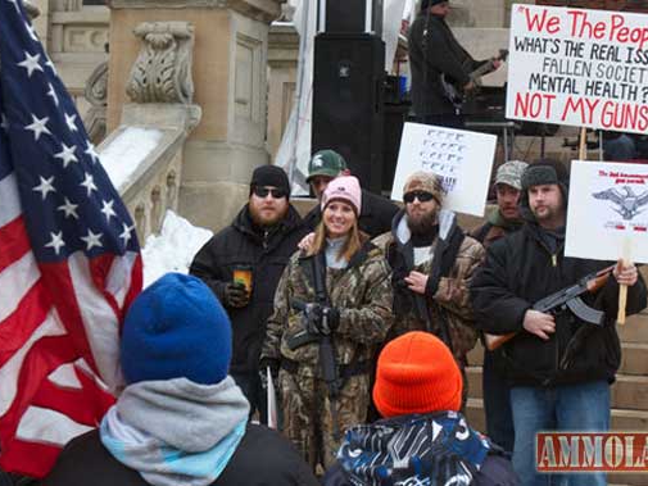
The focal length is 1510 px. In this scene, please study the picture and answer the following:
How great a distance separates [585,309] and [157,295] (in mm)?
3665

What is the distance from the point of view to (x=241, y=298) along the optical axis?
741 cm

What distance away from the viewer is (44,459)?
3633mm

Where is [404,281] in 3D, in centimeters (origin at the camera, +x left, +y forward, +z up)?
(-39, 727, -19)

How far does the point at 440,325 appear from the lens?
24.0 ft

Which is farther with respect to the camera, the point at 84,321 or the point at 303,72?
the point at 303,72

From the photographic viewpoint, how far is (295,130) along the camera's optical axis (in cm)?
1376

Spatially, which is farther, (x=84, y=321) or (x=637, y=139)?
(x=637, y=139)

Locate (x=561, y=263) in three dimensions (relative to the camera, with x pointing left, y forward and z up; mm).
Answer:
(-1090, 6929, -94)

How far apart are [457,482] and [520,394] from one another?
10.6 feet

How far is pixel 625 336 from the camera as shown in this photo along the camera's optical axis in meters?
9.62

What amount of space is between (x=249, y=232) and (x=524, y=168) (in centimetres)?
148

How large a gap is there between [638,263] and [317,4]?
22.2 feet

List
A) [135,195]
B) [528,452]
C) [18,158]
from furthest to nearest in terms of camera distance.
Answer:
[135,195] > [528,452] > [18,158]

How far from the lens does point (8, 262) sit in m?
3.68

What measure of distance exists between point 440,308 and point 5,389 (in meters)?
3.87

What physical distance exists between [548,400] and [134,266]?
3307 millimetres

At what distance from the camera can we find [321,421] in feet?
22.8

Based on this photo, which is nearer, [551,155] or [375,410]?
[375,410]

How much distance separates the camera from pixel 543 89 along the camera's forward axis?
8828 millimetres

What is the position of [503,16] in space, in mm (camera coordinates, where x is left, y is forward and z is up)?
(-2315, 19437, 2926)

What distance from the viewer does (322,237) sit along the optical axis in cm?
709

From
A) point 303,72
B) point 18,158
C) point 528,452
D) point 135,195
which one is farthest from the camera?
point 303,72
